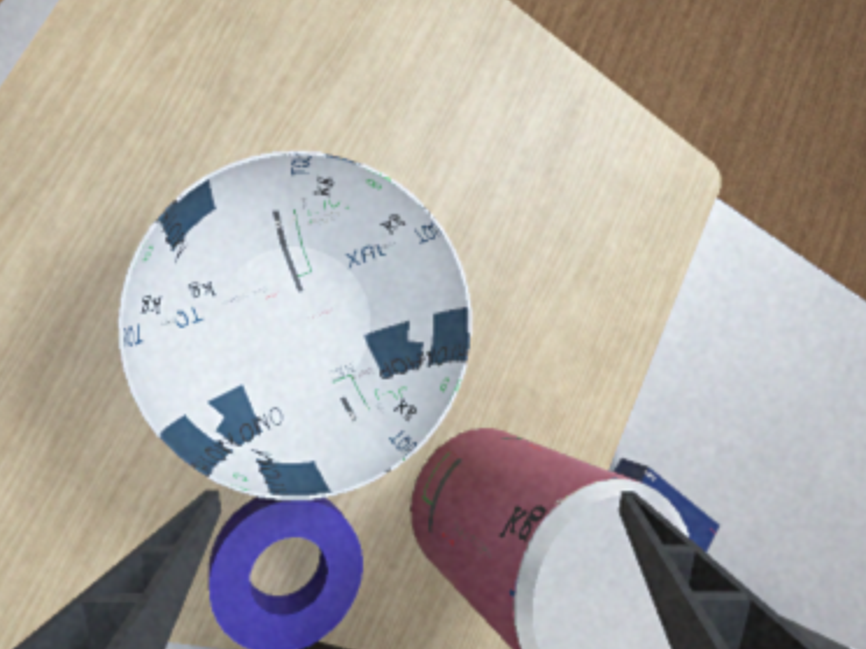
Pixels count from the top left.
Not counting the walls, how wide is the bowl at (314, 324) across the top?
5.0 in.
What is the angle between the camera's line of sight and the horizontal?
69°.
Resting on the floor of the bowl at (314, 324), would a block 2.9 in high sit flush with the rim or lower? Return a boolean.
False
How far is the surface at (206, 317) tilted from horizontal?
36°.
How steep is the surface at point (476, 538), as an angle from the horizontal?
90°.
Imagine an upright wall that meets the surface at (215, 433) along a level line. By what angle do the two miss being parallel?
36°.
